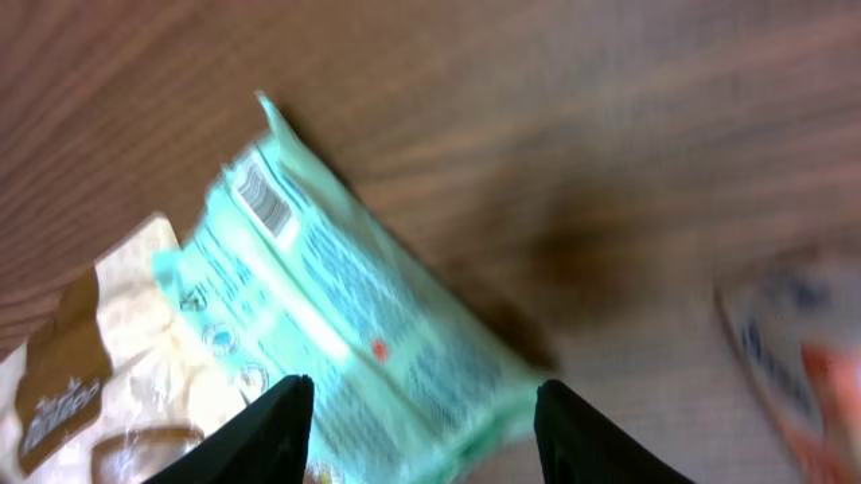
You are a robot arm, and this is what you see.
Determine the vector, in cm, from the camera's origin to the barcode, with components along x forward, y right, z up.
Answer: (13.3, -4.7, 1.0)
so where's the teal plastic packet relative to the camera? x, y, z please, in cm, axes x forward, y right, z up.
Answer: (13.2, -3.7, -1.7)
